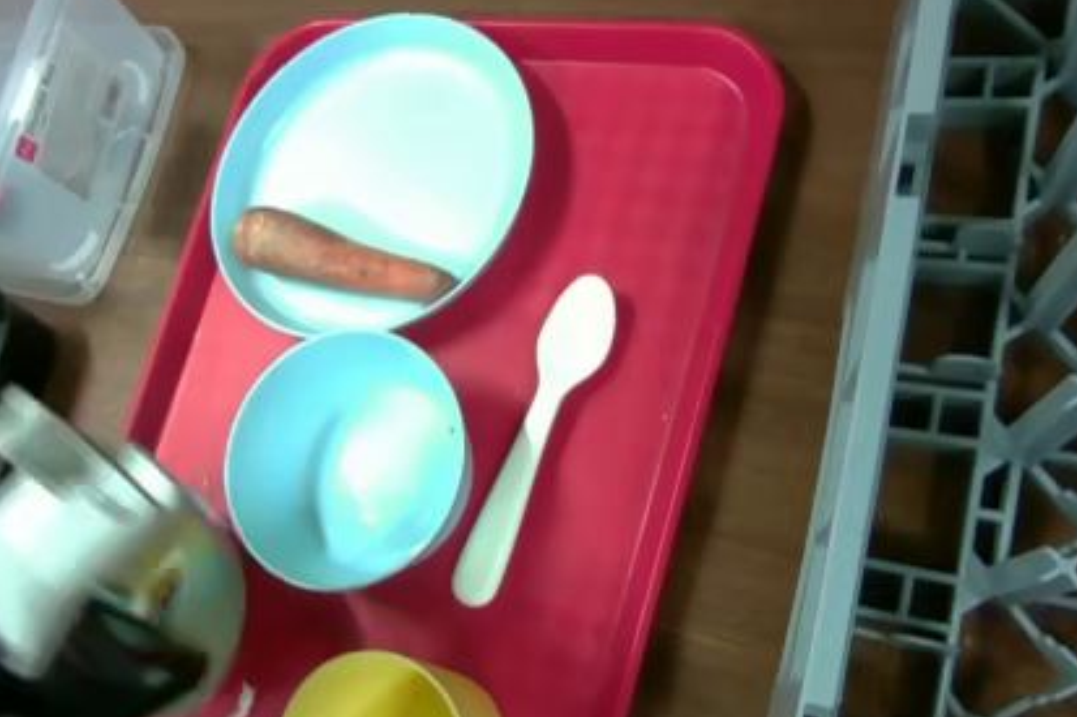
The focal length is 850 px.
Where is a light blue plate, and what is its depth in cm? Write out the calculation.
Position in the image: (379, 144)
Edge pixels: (247, 305), (500, 52)
Apparent span = sqrt((500 - 247)**2 + (305 - 52)**2) = 358 px
Actual span ~ 18.3 cm
Distance = focal length * actual span / apparent span = 850 * 18.3 / 358 = 43.4 cm
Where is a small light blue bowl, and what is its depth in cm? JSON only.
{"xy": [327, 376], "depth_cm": 41.2}
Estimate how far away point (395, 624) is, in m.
0.400
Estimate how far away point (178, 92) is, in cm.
53.3
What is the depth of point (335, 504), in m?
0.424
